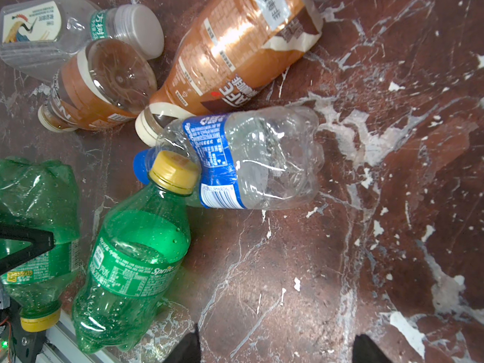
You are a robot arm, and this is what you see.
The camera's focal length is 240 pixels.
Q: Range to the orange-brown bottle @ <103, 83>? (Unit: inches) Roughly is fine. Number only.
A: 7
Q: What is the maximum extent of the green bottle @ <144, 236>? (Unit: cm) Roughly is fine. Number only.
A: 16
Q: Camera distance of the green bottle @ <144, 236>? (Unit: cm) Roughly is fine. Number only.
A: 16
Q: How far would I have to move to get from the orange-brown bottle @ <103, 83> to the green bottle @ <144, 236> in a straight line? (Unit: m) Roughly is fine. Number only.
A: 0.12
